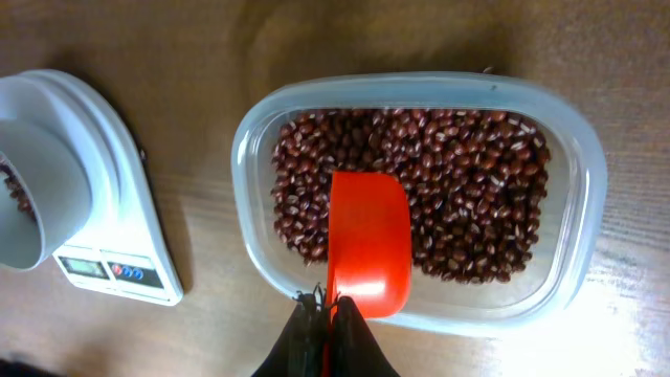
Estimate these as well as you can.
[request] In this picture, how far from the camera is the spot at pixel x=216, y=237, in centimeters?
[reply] approximately 29.9 centimeters
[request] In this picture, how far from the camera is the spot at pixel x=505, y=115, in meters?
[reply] approximately 0.151 meters
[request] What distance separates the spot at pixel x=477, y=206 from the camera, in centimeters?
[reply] approximately 17.5 centimeters
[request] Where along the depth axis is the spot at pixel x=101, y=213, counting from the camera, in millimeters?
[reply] approximately 279 millimeters
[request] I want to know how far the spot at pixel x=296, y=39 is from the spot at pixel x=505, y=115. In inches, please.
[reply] approximately 5.3 inches
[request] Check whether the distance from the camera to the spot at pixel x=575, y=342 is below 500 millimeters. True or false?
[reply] true
